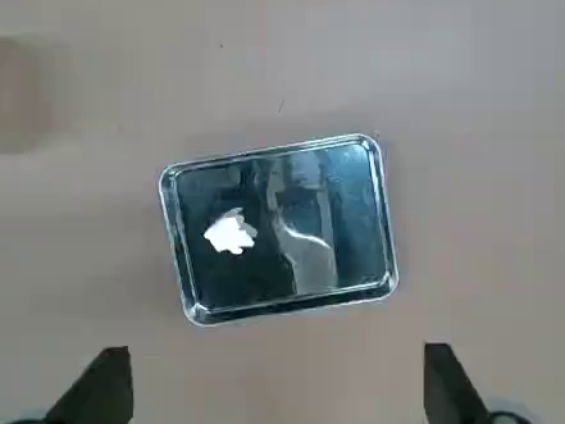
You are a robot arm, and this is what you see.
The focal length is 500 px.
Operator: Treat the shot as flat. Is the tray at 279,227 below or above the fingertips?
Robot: Above
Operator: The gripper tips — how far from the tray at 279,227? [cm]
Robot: Around 44.8 centimeters
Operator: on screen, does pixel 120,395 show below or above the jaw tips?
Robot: Below
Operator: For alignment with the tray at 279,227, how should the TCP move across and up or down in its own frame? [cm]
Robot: Left 2.9 centimeters, down 6.2 centimeters
